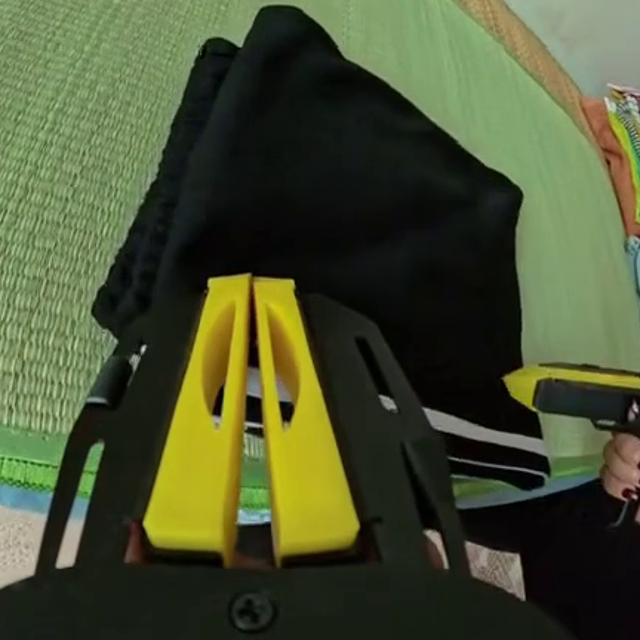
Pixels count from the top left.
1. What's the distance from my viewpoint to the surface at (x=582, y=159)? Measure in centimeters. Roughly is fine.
123 cm
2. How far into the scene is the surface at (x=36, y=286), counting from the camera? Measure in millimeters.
267 mm
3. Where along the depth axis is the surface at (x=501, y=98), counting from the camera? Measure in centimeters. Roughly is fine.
89 cm
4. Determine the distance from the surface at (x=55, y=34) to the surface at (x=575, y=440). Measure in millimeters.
1017 mm
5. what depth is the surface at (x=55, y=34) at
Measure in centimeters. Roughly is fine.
31 cm
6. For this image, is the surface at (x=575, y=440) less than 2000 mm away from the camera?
yes
